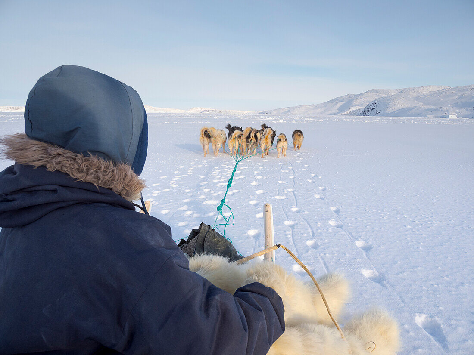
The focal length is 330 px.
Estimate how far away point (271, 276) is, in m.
1.020
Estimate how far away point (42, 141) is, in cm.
83.8
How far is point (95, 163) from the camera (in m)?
0.834
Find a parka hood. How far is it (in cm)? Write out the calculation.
Pixel: (88, 115)
Endpoints: (30, 91), (147, 140)
Apparent span = sqrt((147 - 30)^2 + (140 - 91)^2) = 127 px
Physical span ≈ 31.9 cm
Depth = focal length * physical span / apparent span = 330 * 31.9 / 127 = 82.9 cm
